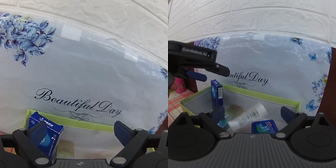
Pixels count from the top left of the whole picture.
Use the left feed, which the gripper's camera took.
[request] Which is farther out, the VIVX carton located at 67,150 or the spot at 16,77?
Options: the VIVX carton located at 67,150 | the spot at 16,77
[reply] the VIVX carton located at 67,150
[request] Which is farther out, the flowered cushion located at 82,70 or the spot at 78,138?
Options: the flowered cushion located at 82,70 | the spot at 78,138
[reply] the spot at 78,138
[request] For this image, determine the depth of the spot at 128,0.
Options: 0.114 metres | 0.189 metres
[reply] 0.189 metres
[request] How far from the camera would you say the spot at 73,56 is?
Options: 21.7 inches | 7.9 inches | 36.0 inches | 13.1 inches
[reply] 7.9 inches
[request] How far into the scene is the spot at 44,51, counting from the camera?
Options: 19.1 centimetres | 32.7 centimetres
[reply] 19.1 centimetres
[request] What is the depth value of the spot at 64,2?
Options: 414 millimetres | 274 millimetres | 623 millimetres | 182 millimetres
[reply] 182 millimetres
